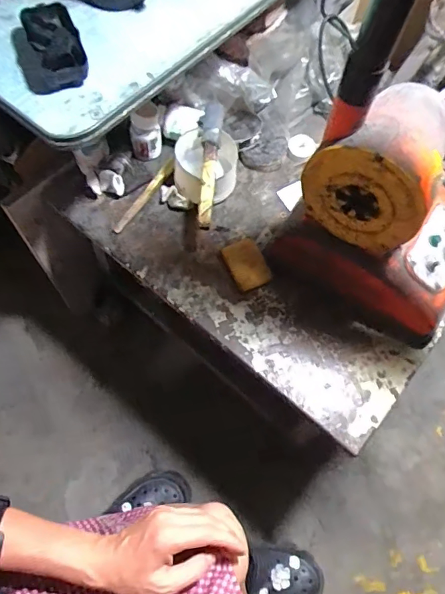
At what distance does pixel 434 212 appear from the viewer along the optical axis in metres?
0.569

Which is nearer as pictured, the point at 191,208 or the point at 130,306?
the point at 191,208

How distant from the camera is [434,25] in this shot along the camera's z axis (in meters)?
0.638

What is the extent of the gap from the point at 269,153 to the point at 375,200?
28.0 cm

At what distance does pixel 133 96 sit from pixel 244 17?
0.602ft

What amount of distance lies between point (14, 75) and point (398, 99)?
1.350 ft

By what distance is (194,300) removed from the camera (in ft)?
2.000

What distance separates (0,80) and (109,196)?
20.8cm

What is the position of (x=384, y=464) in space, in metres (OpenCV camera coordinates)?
(0.317, 0.327, 0.900)

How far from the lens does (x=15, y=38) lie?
1.717 ft

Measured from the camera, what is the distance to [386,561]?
83.2cm

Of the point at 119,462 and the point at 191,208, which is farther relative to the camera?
the point at 119,462

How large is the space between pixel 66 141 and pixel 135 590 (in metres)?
0.426

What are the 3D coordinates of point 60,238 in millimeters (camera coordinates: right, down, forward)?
(-254, -92, 723)

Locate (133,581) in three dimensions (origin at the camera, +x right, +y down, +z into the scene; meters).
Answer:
(-0.077, 0.247, 0.400)

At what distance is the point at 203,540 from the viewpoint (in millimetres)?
410

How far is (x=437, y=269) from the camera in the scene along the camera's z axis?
55.8 cm

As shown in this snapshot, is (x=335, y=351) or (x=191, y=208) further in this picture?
(x=191, y=208)

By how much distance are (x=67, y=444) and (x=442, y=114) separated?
0.815 meters

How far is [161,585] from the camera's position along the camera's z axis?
1.310ft

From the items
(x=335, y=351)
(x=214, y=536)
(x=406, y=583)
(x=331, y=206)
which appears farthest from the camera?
(x=406, y=583)

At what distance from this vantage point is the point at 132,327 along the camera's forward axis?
922 mm

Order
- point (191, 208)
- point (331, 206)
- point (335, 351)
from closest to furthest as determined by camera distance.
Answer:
point (331, 206) → point (335, 351) → point (191, 208)
